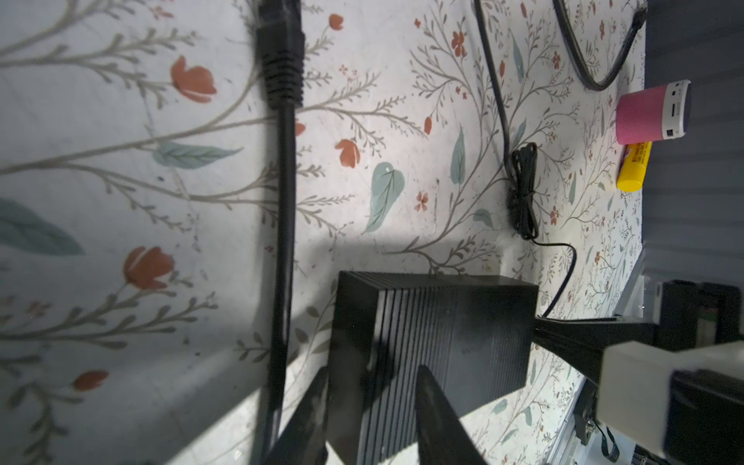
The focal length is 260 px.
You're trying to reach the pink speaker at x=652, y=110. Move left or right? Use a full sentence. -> The side of the gripper that the pink speaker at x=652, y=110 is on is the right.
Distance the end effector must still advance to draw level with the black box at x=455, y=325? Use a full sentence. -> The forward distance from the fingertips along the tool axis to the black box at x=455, y=325 is 1.2 inches.
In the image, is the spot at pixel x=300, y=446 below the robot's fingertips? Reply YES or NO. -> YES.
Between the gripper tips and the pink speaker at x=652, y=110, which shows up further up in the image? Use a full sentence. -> The pink speaker at x=652, y=110 is further up in the image.
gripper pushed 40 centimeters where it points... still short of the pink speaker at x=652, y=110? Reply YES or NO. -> NO
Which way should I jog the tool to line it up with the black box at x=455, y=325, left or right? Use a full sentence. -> Compared with the jaws, the black box at x=455, y=325 is off to the right.
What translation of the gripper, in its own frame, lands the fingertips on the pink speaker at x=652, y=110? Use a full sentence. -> The hand-frame displacement from the fingertips to the pink speaker at x=652, y=110 is 13.5 inches to the right, 2.8 inches up and 10.9 inches forward.
